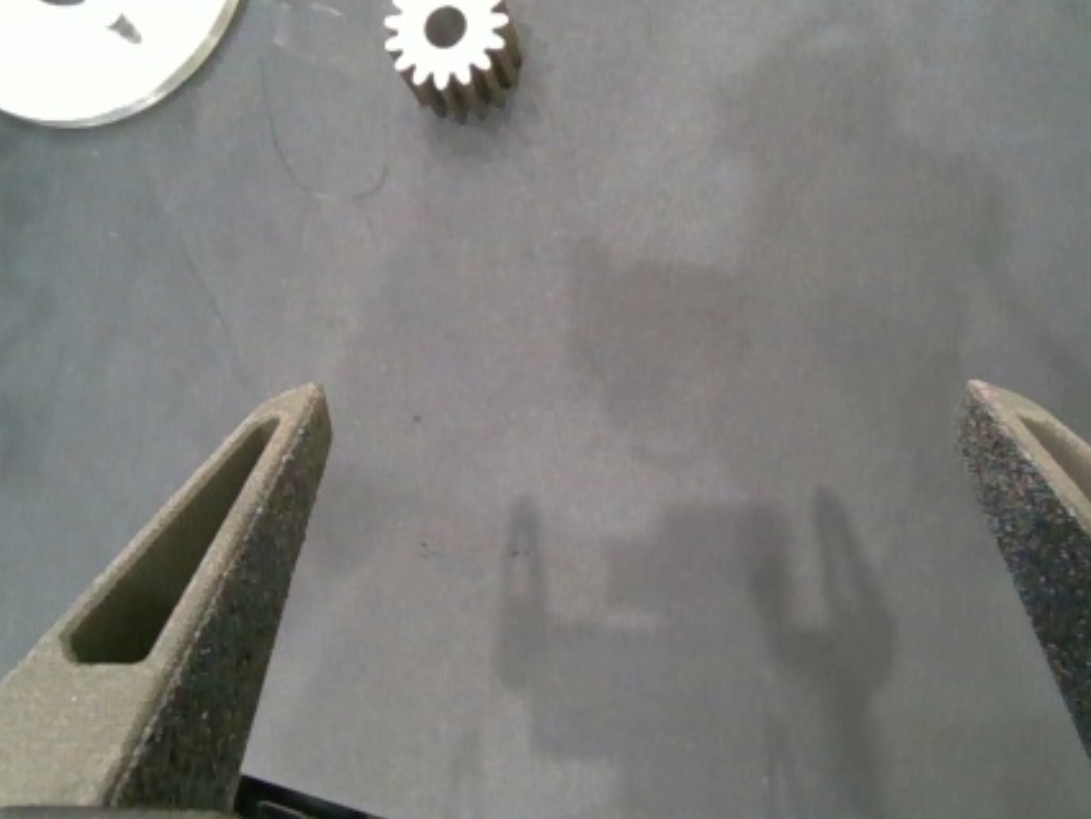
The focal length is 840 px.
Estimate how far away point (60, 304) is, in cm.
31.8
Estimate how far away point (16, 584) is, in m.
0.316
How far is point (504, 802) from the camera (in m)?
0.286
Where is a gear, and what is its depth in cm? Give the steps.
Position in the image: (455, 44)
Opposite edges: (391, 52), (519, 52)
Size in pixels = 519 - 391 = 128 px
Actual size ~ 4.3 cm
Depth = focal length * actual size / size in pixels = 840 * 4.3 / 128 = 28.2 cm
